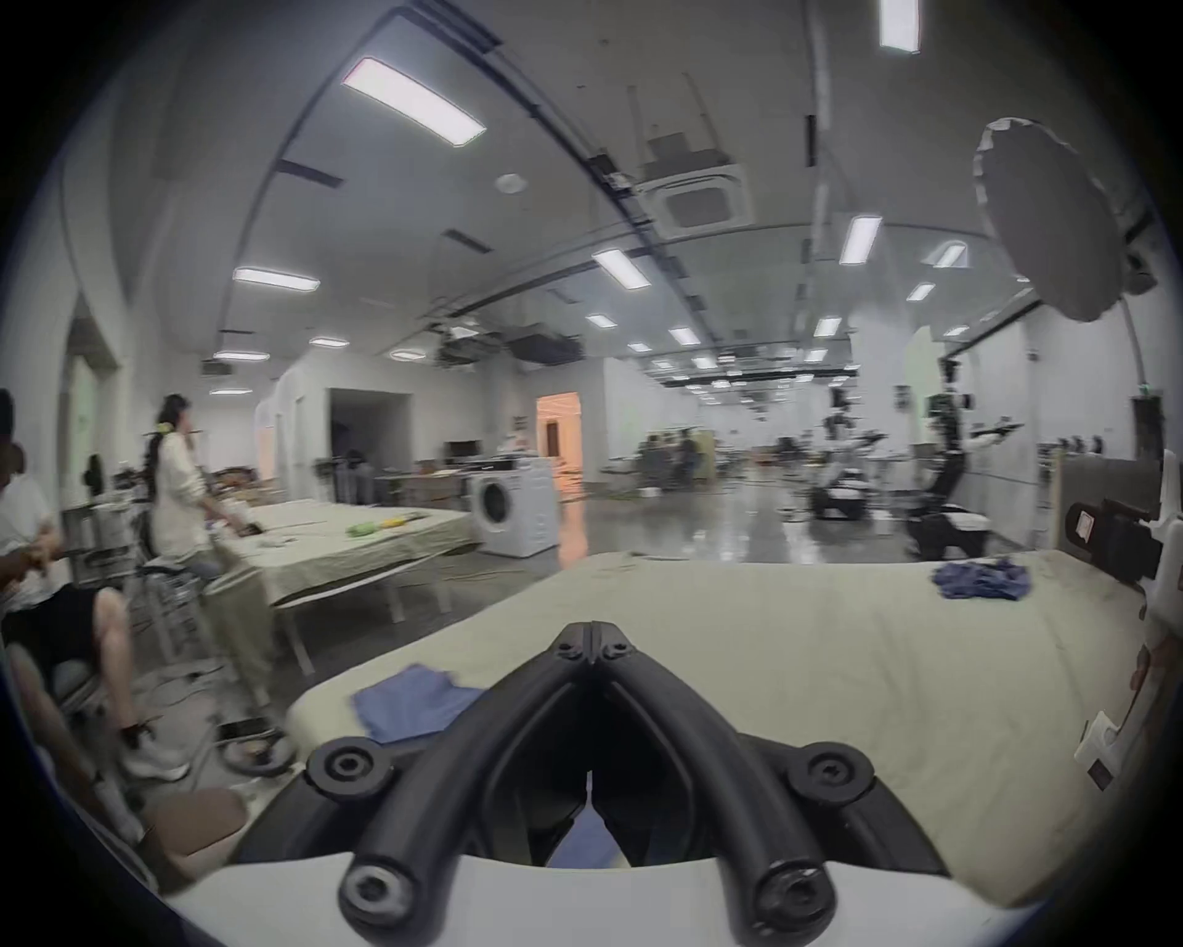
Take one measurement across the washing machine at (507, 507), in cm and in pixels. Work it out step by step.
Physical size ≈ 78.5 cm
Opposite edges: (471, 510), (558, 504)
Size in the image = √((558 - 471)² + (510 - 504)²) = 87 px
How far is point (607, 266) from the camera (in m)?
4.229
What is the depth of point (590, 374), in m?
7.563
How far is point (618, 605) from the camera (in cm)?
85.2
